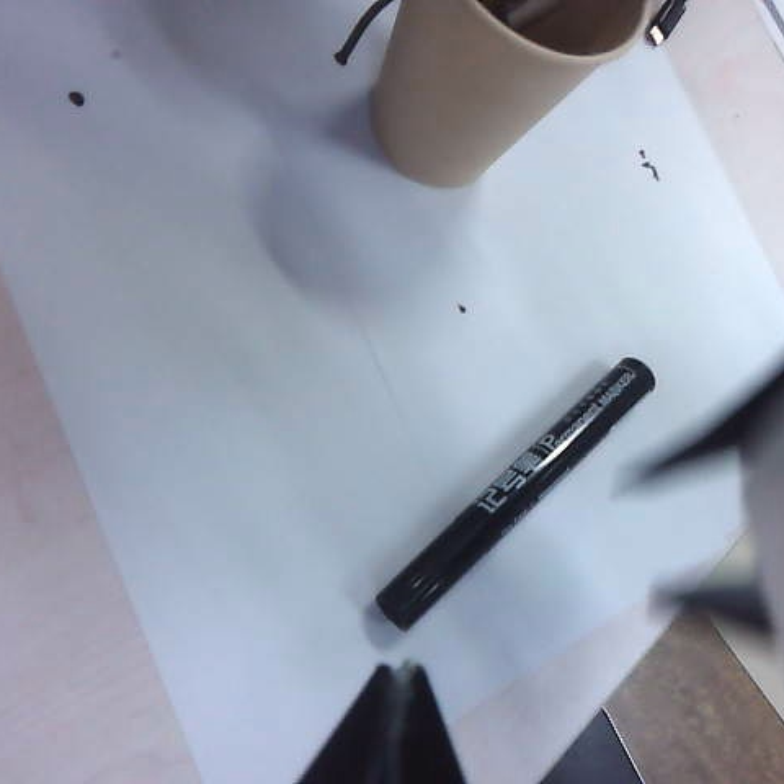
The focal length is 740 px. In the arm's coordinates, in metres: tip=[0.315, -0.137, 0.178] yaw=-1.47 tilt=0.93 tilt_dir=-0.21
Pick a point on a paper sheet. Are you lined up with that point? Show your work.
Paper sheet: at (283, 399)
Spot straight below the gripper: (252, 678)
Error right in the picture: about -0.001 m
Error up in the picture: about 0.088 m
Picture right, in the arm's axes = (cos(yaw), sin(yaw)) = (cos(-1.47), sin(-1.47)) = (0.101, -0.995)
Picture up, in the arm's axes = (-sin(yaw), cos(yaw)) = (0.995, 0.101)
Move = error right * picture right + error up * picture up = -0.001 * (0.101, -0.995) + 0.088 * (0.995, 0.101) = (0.087, 0.010) m
New position = tip + move = (0.315, -0.137) + (0.087, 0.010) = (0.402, -0.127) m
Distance to move = sqrt(0.087^2 + 0.010^2) = 0.088 m
Lined up (within 0.02 m)? 0.088 >= 0.02, so no
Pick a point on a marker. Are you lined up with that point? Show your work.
Marker: at (507, 498)
Spot straight below the gripper: (252, 678)
Error right in the picture: about 0.077 m
Error up in the picture: about 0.060 m
Picture right, in the arm's axes = (cos(yaw), sin(yaw)) = (cos(-1.47), sin(-1.47)) = (0.101, -0.995)
Picture up, in the arm's axes = (-sin(yaw), cos(yaw)) = (0.995, 0.101)
Move = error right * picture right + error up * picture up = 0.077 * (0.101, -0.995) + 0.060 * (0.995, 0.101) = (0.067, -0.071) m
New position = tip + move = (0.315, -0.137) + (0.067, -0.071) = (0.382, -0.208) m
Distance to move = sqrt(0.067^2 + (-0.071)^2) = 0.098 m
Lined up (within 0.02 m)? 0.098 >= 0.02, so no
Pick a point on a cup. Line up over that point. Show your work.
Cup: at (467, 80)
Spot straight below the gripper: (252, 678)
Error right in the picture: about 0.034 m
Error up in the picture: about 0.173 m
Picture right, in the arm's axes = (cos(yaw), sin(yaw)) = (cos(-1.47), sin(-1.47)) = (0.101, -0.995)
Picture up, in the arm's axes = (-sin(yaw), cos(yaw)) = (0.995, 0.101)
Move = error right * picture right + error up * picture up = 0.034 * (0.101, -0.995) + 0.173 * (0.995, 0.101) = (0.176, -0.016) m
New position = tip + move = (0.315, -0.137) + (0.176, -0.016) = (0.491, -0.153) m
Distance to move = sqrt(0.176^2 + (-0.016)^2) = 0.177 m
Already lined up (within 0.02 m)? 0.177 >= 0.02, so no
